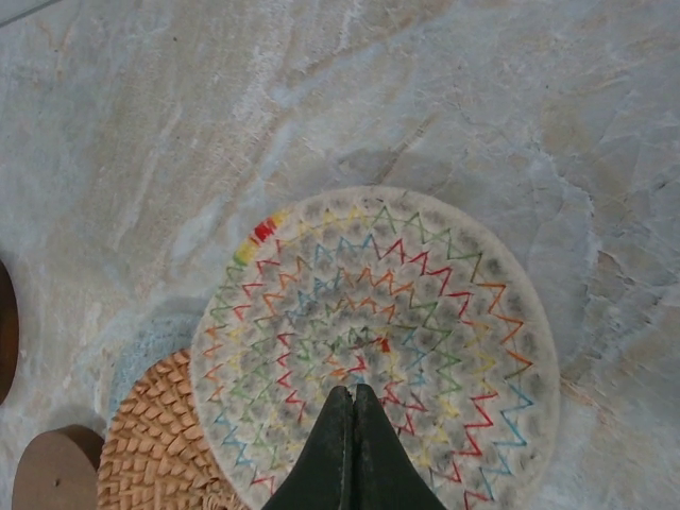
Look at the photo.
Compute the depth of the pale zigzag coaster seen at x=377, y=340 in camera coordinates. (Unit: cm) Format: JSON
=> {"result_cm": 11.4}
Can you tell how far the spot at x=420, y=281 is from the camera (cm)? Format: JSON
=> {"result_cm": 10.9}
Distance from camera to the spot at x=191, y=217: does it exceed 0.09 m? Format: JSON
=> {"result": true}
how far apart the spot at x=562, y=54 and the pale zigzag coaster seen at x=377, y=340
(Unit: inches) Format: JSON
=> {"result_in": 3.4}
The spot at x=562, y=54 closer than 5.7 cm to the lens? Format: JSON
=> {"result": false}
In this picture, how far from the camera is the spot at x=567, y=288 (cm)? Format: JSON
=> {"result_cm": 9.9}
